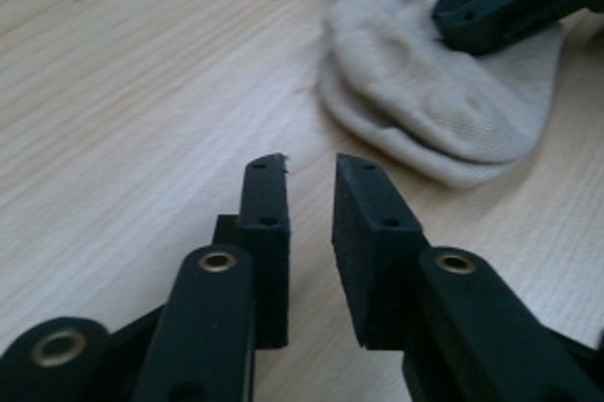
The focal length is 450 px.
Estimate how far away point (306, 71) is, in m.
0.163
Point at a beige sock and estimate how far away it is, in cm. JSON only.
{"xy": [450, 108], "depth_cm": 13.5}
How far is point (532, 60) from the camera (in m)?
0.151
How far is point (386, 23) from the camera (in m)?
0.145
